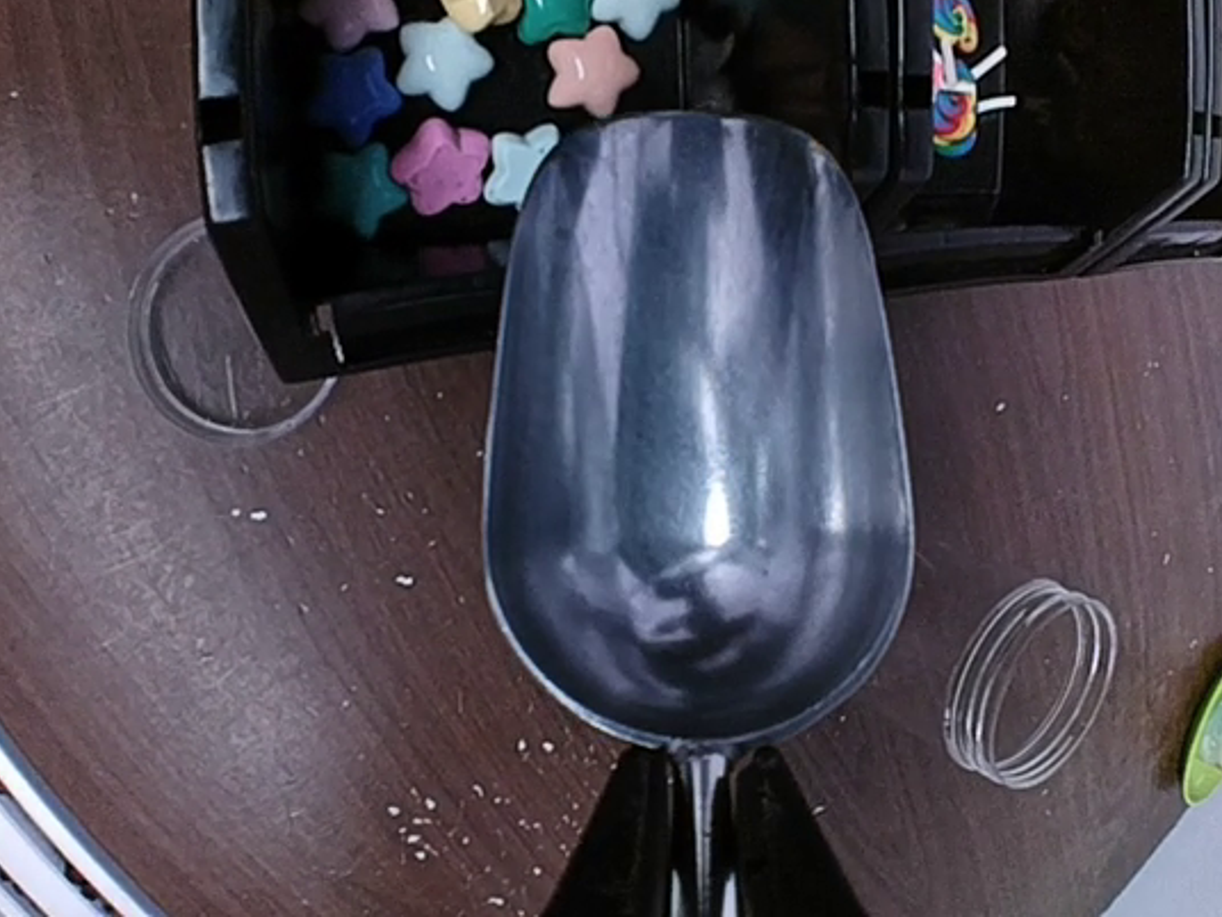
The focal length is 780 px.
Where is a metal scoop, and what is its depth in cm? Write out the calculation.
Location: (703, 500)
Edges: (486, 515), (910, 515)
Span in pixels = 910 − 486 = 424 px
Physical span ≈ 6.0 cm
Depth = focal length × physical span ÷ span in pixels = 780 × 6.0 ÷ 424 = 11.0 cm
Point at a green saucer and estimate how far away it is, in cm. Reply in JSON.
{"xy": [1204, 778], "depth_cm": 50.3}
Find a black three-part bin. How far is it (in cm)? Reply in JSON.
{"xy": [1163, 5], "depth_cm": 18.2}
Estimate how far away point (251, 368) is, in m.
0.202
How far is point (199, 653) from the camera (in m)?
0.196
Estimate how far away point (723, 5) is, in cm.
17.2
